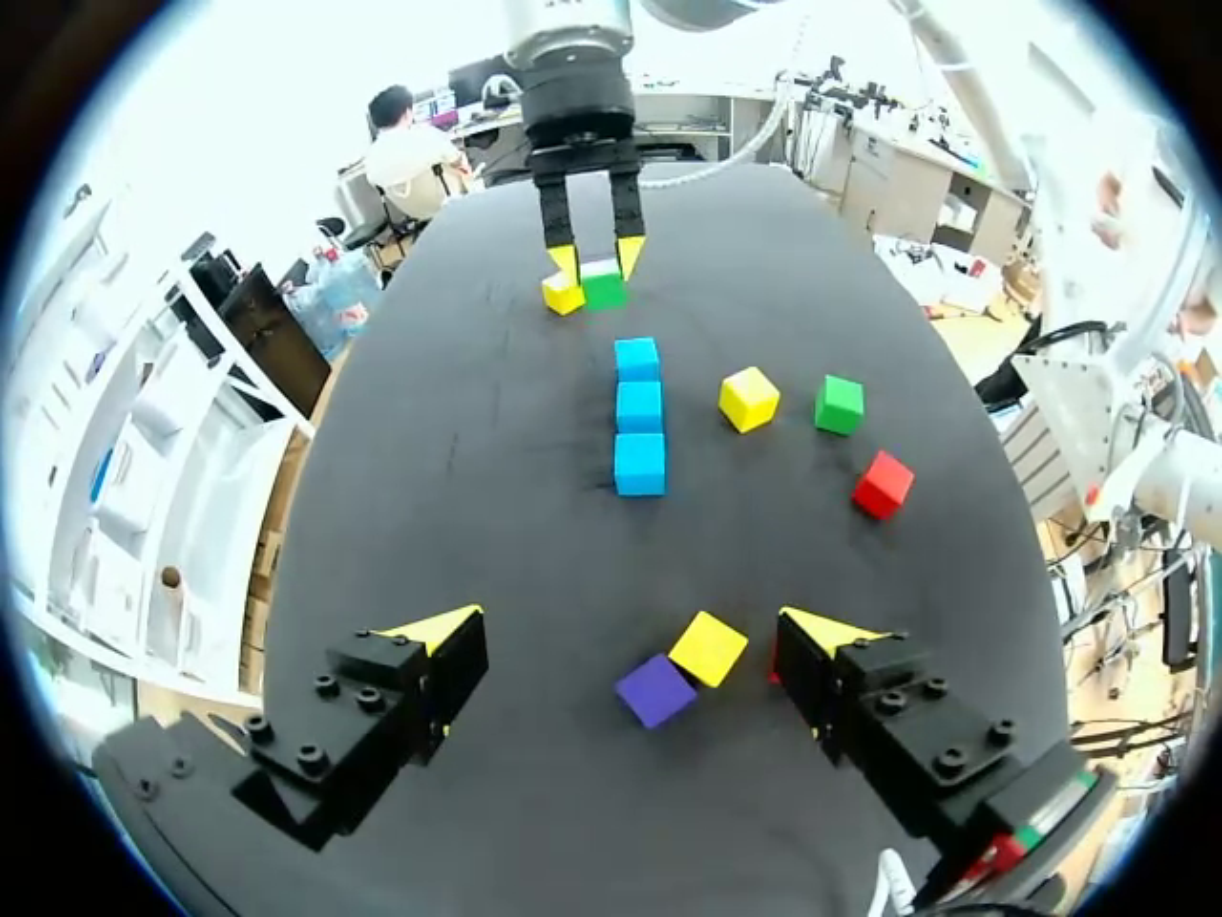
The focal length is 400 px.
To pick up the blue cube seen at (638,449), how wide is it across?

about 3.0 cm

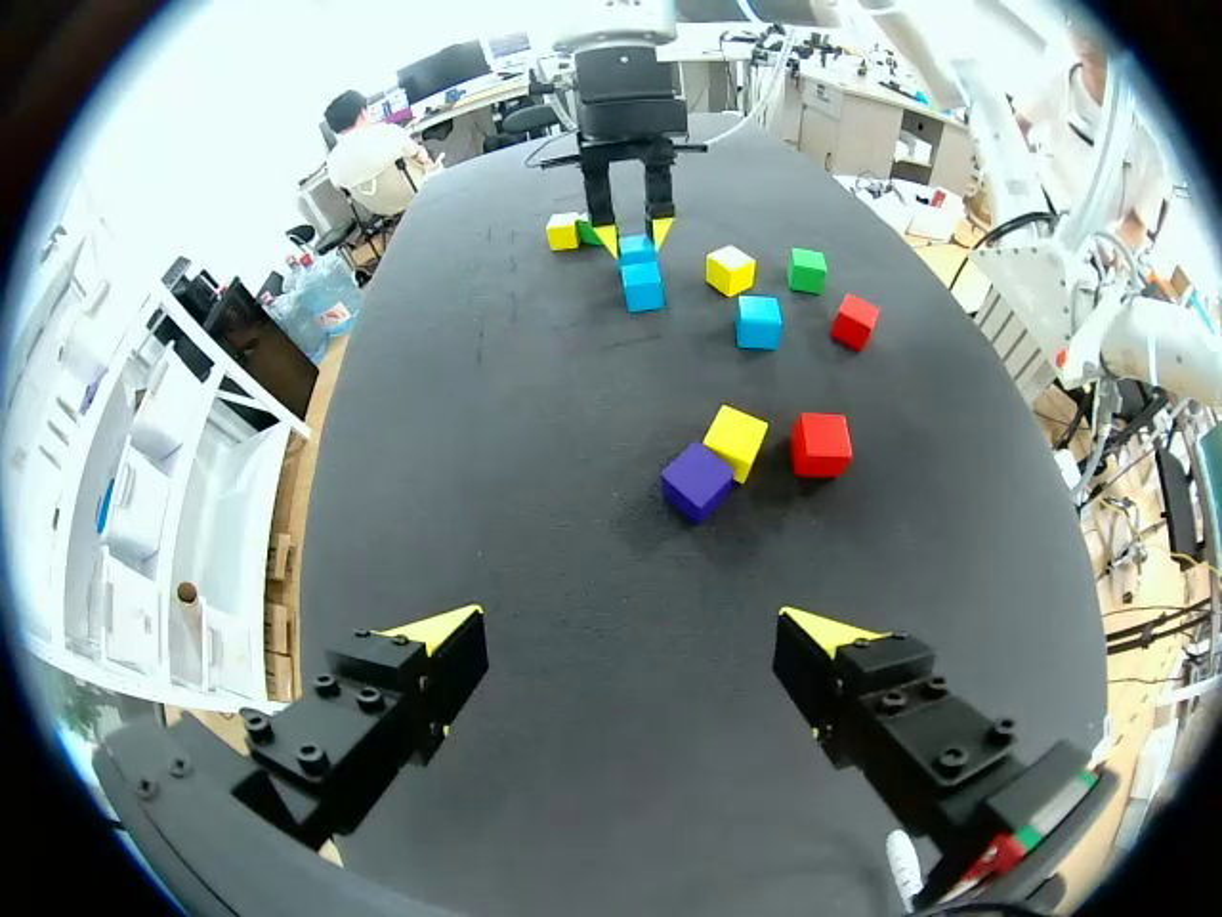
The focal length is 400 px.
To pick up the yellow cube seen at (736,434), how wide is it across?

about 3.2 cm

